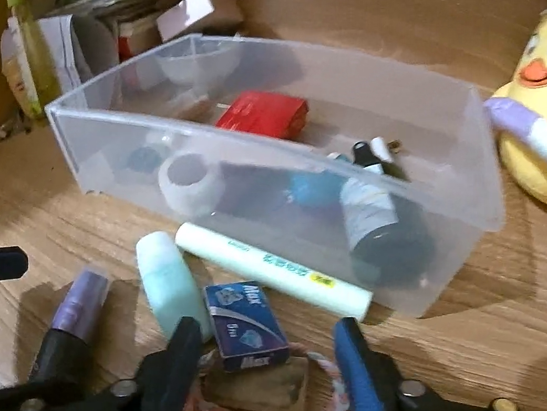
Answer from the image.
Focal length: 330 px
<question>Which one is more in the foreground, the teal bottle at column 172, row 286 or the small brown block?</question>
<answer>The small brown block</answer>
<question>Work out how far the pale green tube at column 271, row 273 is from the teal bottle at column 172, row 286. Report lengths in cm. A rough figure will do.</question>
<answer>5 cm</answer>
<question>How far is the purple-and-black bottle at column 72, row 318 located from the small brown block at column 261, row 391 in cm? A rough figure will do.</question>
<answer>9 cm</answer>
